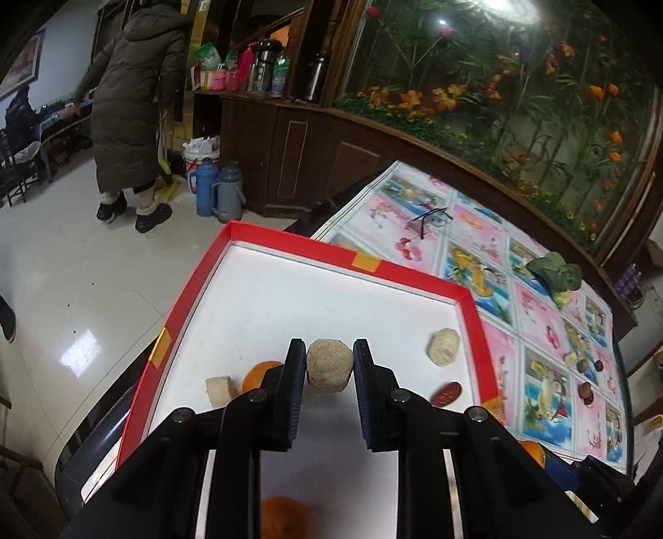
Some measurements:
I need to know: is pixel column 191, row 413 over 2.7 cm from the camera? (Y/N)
Y.
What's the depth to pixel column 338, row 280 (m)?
0.239 m.
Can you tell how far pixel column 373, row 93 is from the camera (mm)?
1076 mm.
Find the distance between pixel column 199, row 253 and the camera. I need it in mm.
1247 mm.
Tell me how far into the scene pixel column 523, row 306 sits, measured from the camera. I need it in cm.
31.8 cm.
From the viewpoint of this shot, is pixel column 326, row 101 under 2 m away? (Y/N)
Y.
